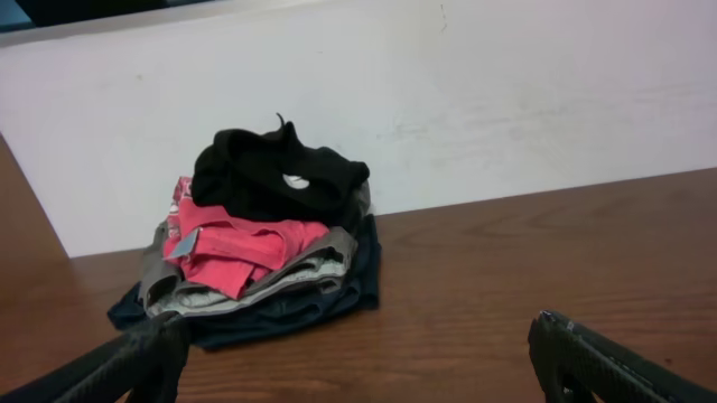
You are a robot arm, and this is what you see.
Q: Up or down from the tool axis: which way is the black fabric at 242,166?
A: down
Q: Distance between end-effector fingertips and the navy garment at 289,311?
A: 30.1 centimeters
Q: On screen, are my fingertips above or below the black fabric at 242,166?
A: below
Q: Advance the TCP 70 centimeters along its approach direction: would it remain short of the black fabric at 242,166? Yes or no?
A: no
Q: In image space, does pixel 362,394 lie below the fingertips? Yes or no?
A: yes
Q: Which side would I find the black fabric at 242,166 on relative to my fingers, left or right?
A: left
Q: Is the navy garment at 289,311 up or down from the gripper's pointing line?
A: down
